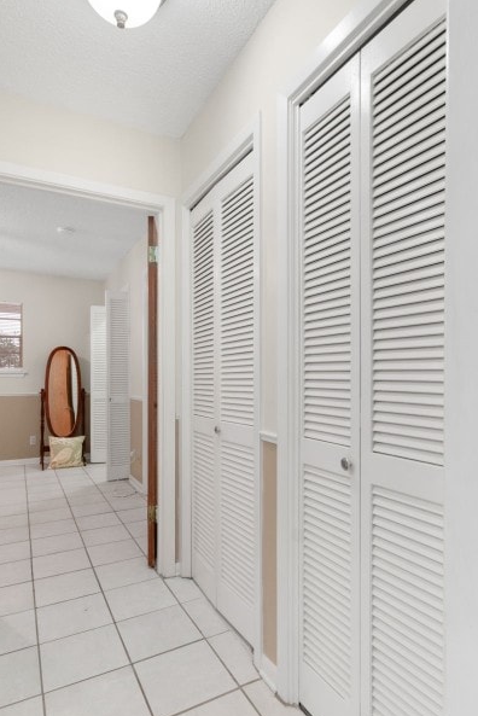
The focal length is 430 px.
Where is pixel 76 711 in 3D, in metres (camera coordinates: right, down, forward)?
(-0.56, 1.22, 1.42)

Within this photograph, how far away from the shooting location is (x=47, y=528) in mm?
3218

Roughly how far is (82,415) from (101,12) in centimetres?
500

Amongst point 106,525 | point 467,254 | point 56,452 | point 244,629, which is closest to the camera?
point 467,254

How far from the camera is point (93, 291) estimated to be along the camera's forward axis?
626 cm

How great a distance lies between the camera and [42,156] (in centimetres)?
229

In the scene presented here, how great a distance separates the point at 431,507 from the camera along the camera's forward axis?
99cm

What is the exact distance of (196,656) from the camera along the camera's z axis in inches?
66.9

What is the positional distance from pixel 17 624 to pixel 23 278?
4.88 metres

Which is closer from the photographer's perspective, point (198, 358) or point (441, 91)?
point (441, 91)

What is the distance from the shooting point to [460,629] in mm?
620

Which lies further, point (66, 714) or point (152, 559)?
point (152, 559)

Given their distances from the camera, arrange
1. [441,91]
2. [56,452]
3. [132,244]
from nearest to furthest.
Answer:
[441,91], [132,244], [56,452]

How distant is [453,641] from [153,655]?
1506 mm

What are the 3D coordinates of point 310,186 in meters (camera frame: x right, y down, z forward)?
(0.24, -0.57, 1.46)

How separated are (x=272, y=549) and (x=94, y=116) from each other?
2373 millimetres

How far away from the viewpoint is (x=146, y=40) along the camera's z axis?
6.25 ft

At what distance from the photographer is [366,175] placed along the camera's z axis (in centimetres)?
122

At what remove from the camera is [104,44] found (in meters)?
1.93

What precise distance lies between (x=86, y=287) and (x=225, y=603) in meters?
5.21

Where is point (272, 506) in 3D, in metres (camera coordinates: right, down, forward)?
(0.13, 0.57, 1.59)

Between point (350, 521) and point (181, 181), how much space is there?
2.15 m
